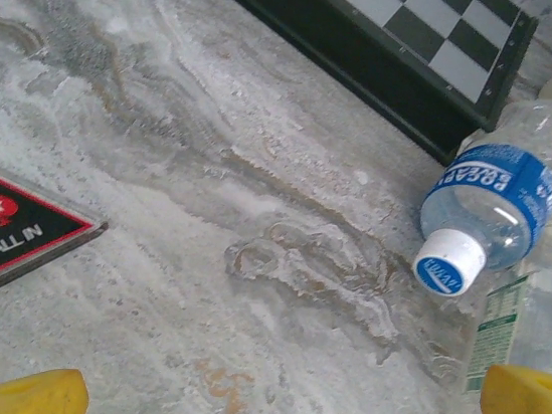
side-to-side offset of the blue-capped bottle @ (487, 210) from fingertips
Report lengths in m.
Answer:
right: 0.107 m
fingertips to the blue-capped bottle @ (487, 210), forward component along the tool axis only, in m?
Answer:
0.124 m
